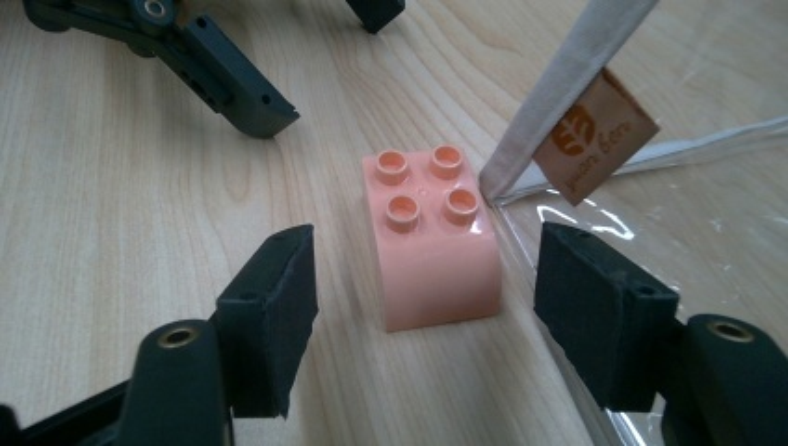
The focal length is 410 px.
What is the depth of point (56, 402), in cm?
9.8
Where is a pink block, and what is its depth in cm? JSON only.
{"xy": [435, 244], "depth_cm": 10.3}
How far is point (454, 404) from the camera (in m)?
0.101
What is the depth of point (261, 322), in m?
0.063
